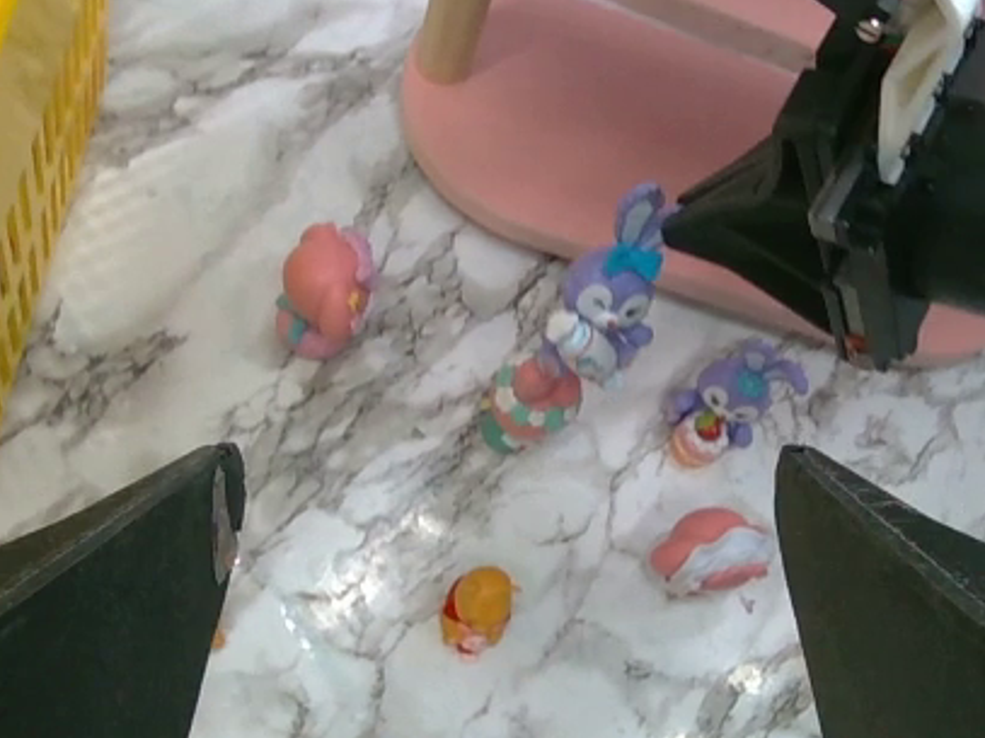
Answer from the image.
The gap between the jaw tips and the striped toy located at 528,400 is about 27.1 centimetres.
